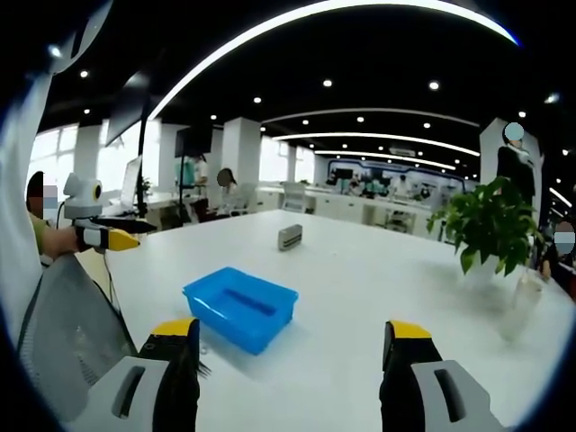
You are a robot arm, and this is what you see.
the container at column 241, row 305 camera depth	0.3 m
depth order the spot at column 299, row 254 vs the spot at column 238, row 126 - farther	The spot at column 238, row 126
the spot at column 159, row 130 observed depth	3.1 m
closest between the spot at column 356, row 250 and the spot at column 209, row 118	The spot at column 356, row 250
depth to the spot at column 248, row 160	3.9 m
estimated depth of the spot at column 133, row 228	0.3 m
